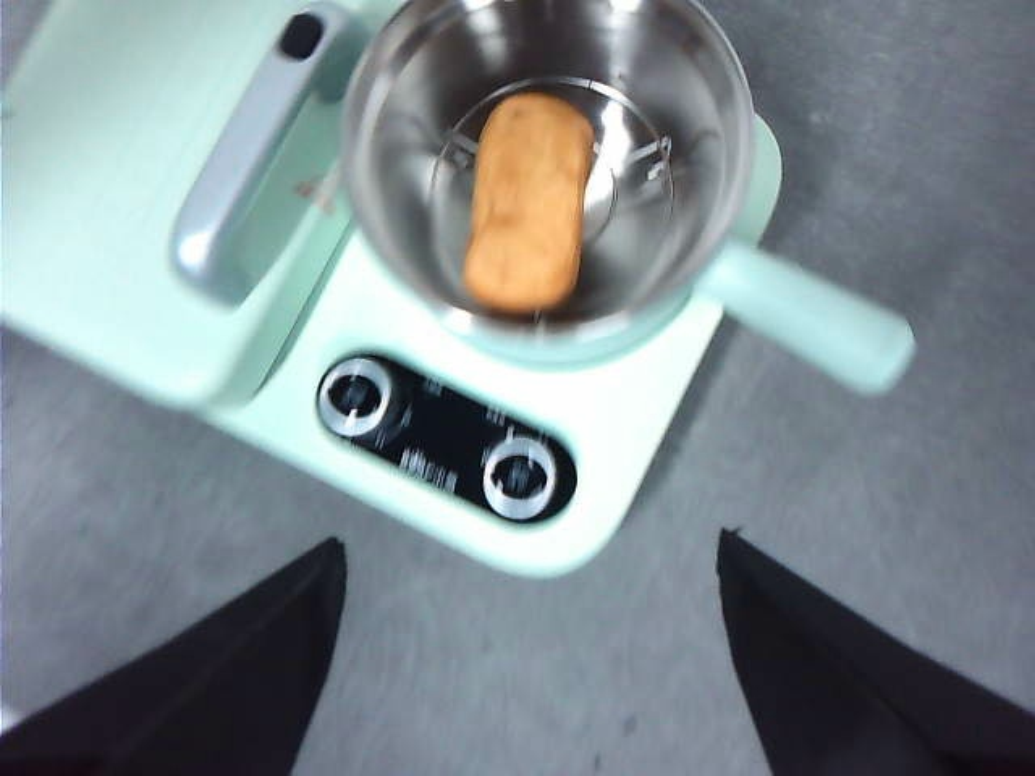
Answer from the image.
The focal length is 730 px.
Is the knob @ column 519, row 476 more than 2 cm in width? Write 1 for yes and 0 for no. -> 1
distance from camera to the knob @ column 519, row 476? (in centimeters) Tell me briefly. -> The knob @ column 519, row 476 is at a depth of 32.8 cm.
